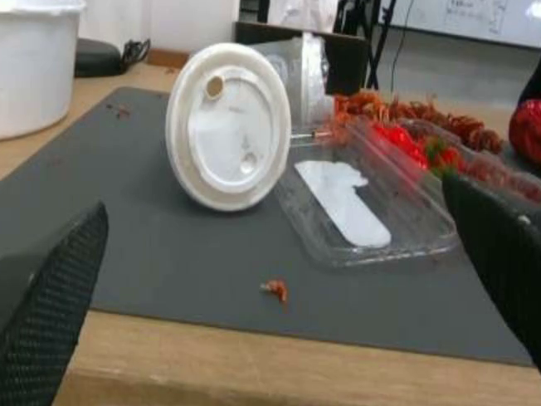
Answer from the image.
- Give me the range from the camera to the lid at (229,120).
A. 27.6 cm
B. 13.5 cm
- A
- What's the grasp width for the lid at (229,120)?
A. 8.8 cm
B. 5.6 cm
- A
